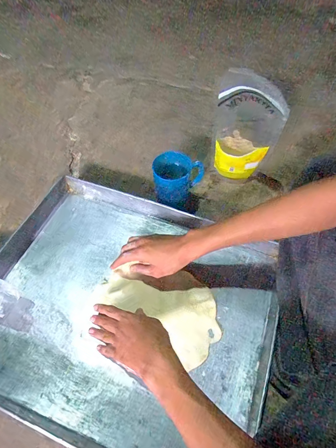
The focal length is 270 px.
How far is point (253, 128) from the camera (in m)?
0.554
